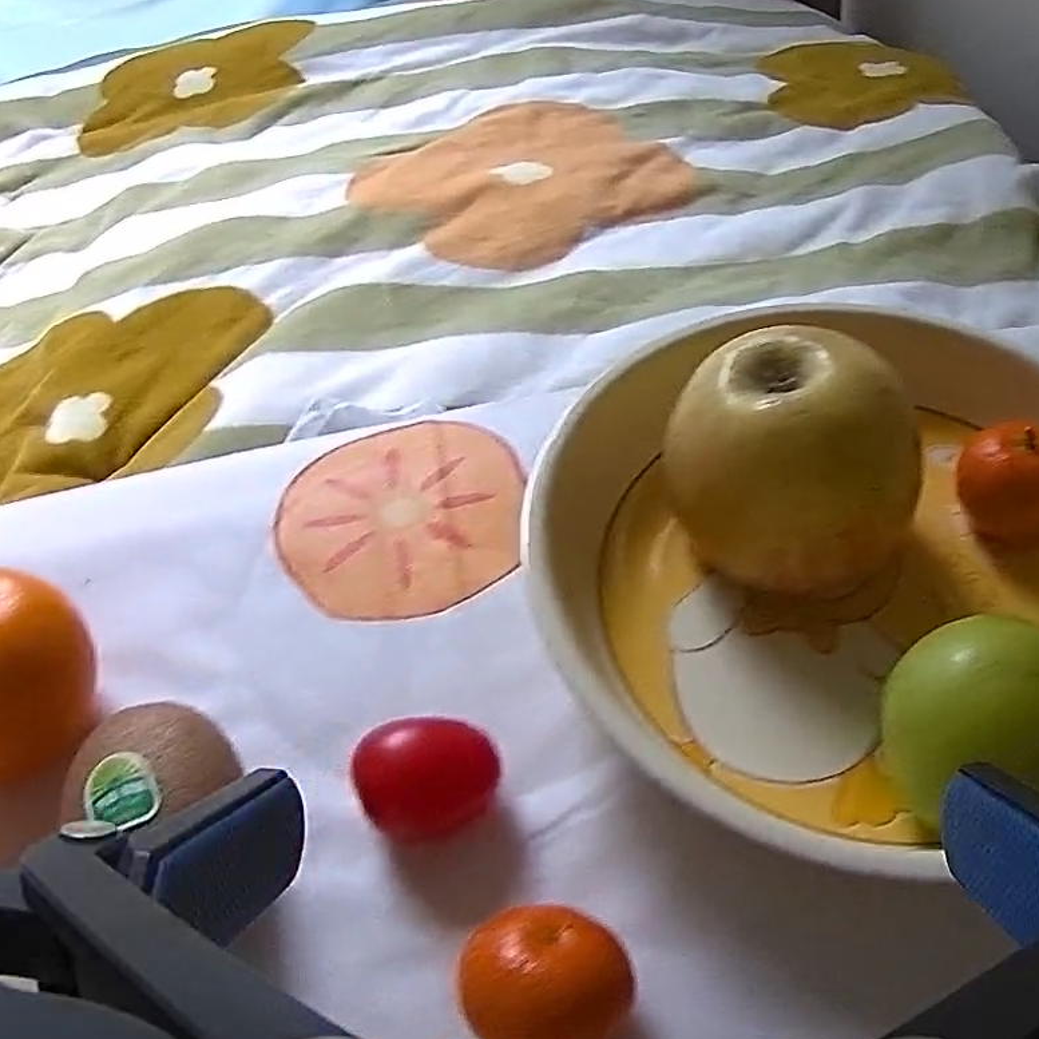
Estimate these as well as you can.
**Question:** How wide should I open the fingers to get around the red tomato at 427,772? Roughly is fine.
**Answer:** It's about 0.03 m across.

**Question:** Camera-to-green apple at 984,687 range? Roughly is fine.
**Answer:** I'd estimate 0.20 m.

